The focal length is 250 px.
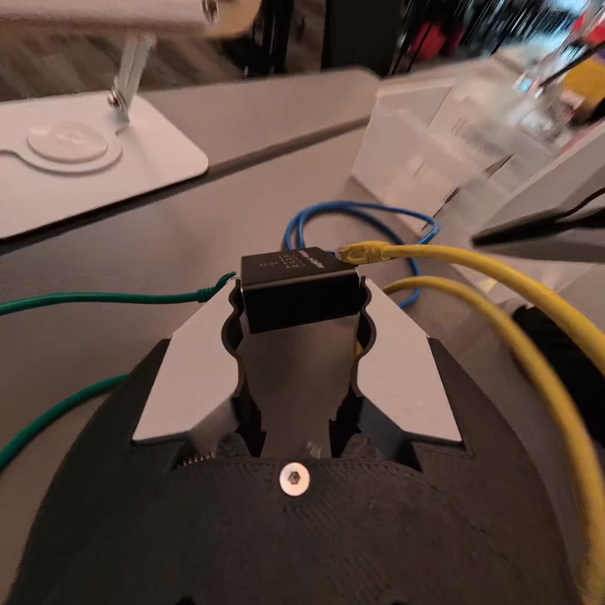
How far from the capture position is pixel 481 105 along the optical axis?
0.38m

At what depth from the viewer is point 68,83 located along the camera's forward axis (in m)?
1.37

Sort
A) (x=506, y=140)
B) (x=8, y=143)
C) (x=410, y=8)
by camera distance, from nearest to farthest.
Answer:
(x=8, y=143), (x=506, y=140), (x=410, y=8)

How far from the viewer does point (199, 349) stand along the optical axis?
0.283ft

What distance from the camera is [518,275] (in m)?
0.09

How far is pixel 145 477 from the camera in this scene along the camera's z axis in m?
0.05

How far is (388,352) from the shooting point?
85 mm

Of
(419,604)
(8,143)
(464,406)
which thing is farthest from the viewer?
(8,143)

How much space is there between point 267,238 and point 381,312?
0.649ft

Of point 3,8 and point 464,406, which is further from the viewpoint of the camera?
point 3,8

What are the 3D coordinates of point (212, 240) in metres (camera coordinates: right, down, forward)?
(-0.090, -0.061, 0.252)

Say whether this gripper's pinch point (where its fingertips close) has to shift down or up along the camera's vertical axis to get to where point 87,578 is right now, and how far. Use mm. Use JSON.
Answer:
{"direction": "down", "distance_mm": 57}

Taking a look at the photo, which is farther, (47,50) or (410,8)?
(410,8)

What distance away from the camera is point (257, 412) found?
7.39 inches

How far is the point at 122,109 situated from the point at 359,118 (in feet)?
1.27

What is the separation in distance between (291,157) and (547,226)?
335 mm

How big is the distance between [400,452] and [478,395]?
2.8 centimetres

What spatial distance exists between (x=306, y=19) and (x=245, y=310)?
438.2cm

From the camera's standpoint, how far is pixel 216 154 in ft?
1.04

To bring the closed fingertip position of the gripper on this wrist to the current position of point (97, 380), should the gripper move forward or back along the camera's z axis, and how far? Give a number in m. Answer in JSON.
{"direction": "forward", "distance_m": 0.019}

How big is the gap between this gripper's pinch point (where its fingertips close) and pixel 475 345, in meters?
0.24

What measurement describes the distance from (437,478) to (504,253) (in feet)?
0.31

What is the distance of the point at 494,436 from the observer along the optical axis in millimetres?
61

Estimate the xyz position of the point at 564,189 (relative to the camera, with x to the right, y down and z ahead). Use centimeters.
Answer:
(9.0, -3.9, 8.7)

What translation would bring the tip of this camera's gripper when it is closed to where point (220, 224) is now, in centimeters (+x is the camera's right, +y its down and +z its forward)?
(-8.5, -6.7, 11.2)

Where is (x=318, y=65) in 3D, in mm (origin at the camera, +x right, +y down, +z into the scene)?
(152, -2271, 2428)
